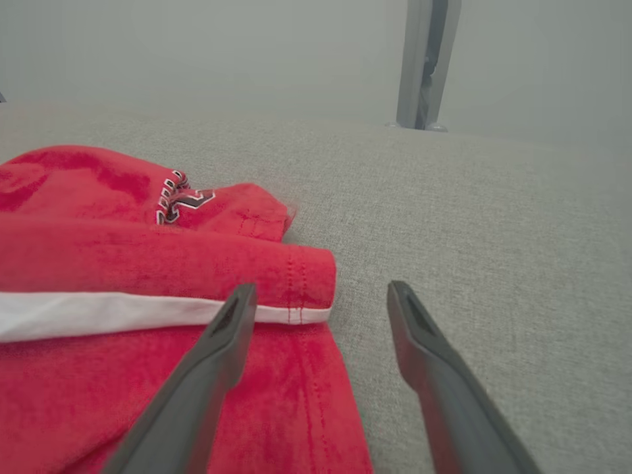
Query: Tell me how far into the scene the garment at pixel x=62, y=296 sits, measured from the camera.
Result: I'd say 10.2 centimetres.
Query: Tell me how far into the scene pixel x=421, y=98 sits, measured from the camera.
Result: I'd say 55.0 centimetres.
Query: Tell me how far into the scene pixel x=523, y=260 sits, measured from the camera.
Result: I'd say 17.0 centimetres.
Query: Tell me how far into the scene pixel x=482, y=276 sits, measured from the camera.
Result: I'd say 16.2 centimetres.
